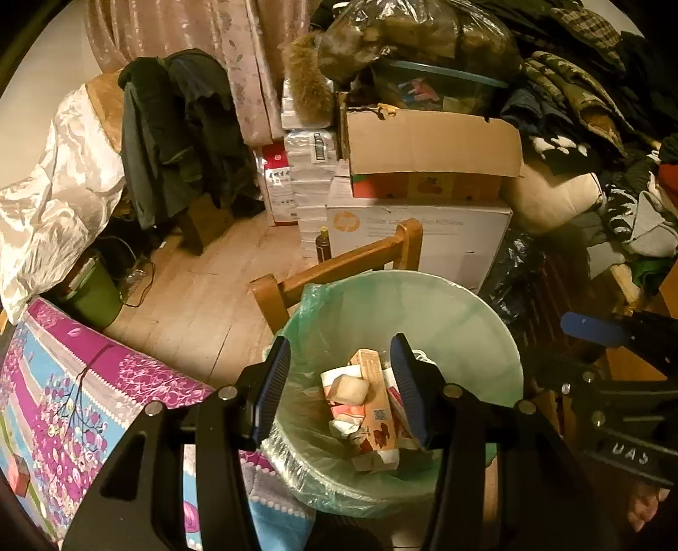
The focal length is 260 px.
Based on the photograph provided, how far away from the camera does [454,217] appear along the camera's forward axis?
1.954 feet

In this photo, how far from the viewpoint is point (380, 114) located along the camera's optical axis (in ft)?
1.400

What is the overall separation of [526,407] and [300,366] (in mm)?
251

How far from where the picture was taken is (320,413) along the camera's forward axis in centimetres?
28.1

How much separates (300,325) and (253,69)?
105.3cm

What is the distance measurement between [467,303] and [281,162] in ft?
3.525

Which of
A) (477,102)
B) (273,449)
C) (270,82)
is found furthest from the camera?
(270,82)

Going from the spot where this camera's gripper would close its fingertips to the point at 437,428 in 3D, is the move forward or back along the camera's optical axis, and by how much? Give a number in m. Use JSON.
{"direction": "back", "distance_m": 0.067}

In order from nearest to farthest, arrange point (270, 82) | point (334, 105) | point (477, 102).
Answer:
point (477, 102) → point (334, 105) → point (270, 82)

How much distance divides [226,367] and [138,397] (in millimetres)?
630

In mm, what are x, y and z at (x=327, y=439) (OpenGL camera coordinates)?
(-15, -173, -245)

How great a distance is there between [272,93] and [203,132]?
0.320m

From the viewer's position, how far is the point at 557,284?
55.6 centimetres

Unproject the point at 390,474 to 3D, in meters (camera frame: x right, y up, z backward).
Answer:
(0.053, -0.207, -0.218)

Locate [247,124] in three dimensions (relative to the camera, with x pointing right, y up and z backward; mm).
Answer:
(-386, 640, -882)

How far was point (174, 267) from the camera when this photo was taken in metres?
1.175

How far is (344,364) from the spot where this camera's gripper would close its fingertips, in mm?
229

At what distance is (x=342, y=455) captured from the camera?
0.248m

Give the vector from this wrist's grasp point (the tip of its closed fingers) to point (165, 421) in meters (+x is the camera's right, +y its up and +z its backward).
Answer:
(-0.054, -0.009, 0.073)

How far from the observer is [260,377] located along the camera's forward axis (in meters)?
0.086

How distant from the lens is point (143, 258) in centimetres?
115.1

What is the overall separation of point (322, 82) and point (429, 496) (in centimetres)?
90.5

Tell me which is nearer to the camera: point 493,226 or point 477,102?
point 477,102

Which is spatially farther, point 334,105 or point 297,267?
point 297,267

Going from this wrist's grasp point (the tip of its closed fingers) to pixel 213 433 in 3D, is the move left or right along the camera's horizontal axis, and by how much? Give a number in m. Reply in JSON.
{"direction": "left", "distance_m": 0.035}

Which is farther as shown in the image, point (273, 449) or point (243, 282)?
point (243, 282)

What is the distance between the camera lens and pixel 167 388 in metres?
0.239
